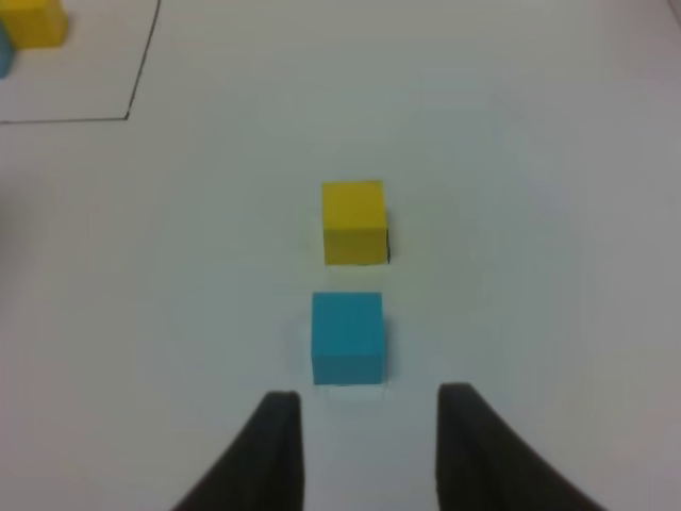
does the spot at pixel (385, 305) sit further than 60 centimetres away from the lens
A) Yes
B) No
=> B
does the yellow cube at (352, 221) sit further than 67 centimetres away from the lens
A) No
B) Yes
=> A
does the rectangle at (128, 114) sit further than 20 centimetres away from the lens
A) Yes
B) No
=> A
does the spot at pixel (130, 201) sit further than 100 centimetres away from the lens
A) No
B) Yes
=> A
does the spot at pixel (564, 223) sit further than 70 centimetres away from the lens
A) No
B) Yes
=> A
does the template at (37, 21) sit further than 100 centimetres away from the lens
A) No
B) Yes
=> A
